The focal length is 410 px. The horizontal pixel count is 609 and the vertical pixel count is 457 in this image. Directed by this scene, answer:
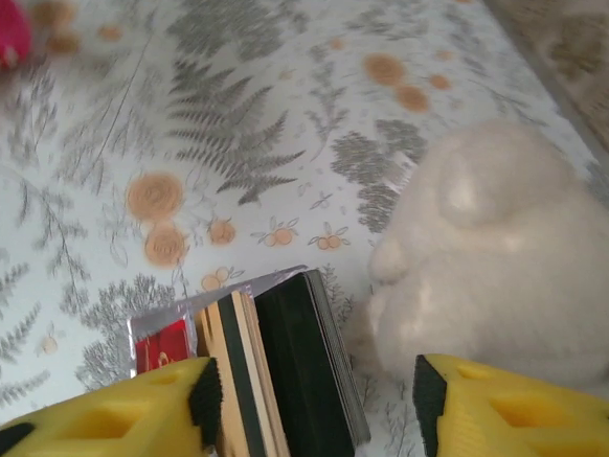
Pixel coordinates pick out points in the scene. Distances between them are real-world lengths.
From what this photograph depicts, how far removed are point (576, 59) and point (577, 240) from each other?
311 millimetres

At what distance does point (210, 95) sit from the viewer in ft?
1.14

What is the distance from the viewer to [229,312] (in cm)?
21.8

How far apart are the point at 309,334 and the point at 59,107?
277 mm

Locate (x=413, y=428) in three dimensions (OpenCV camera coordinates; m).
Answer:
(0.069, 0.125, 0.256)

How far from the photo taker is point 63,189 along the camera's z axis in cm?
29.7

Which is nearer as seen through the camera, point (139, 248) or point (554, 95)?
point (139, 248)

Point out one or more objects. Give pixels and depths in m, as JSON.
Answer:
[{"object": "cream plush toy", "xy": [499, 273], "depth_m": 0.177}]

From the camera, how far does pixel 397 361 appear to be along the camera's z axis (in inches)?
6.89

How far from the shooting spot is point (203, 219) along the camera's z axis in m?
0.30

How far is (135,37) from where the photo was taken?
36.5 cm

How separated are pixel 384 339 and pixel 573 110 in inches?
14.44

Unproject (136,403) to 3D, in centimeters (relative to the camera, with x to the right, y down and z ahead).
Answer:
(-2.9, 3.0, 7.0)

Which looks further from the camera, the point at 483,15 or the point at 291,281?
the point at 483,15

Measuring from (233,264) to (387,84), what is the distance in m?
0.22

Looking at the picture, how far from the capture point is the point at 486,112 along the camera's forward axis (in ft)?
1.23

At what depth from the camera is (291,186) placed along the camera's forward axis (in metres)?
0.32

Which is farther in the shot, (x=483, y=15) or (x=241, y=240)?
(x=483, y=15)
